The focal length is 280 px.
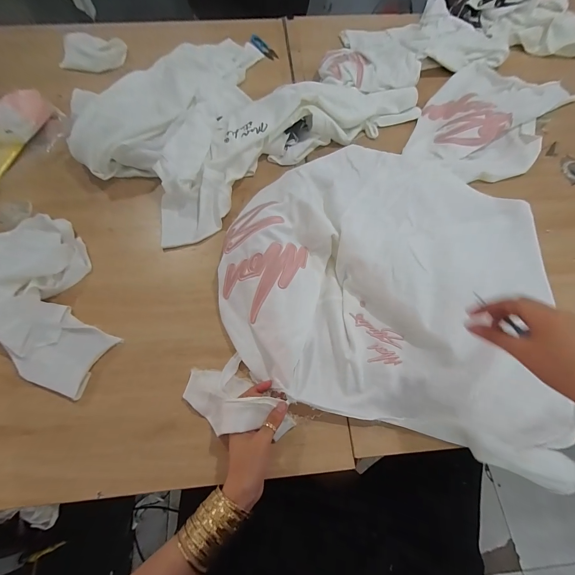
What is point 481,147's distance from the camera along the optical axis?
24.62 inches

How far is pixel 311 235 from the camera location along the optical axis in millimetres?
476

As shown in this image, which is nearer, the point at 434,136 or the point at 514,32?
the point at 434,136

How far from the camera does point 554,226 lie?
1.865ft

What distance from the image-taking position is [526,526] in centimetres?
95.6

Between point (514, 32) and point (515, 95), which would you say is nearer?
point (515, 95)

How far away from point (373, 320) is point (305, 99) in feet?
1.543

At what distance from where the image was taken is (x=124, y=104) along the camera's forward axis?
577mm

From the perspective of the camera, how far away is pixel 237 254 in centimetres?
47.0

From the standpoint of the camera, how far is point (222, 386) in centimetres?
42.3

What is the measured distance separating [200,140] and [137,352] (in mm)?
433

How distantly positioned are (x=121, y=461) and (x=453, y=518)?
49.7 centimetres

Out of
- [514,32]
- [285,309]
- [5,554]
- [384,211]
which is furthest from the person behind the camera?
[514,32]

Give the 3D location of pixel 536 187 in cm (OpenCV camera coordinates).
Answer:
(53.6, -21.5, 60.0)

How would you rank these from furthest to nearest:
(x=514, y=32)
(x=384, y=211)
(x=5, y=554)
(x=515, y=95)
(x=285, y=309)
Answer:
(x=514, y=32), (x=515, y=95), (x=5, y=554), (x=384, y=211), (x=285, y=309)

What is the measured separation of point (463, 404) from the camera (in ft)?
1.324

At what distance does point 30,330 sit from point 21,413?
0.123m

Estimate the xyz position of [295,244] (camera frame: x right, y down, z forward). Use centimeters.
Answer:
(1.3, -7.3, 48.3)

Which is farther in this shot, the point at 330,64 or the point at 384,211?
the point at 330,64

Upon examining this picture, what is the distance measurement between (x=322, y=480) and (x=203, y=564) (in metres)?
0.185

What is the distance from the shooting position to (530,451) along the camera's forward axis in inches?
15.10

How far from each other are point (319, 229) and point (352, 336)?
0.184m

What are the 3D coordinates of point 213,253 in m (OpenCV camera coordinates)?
(-0.141, -0.064, 0.535)
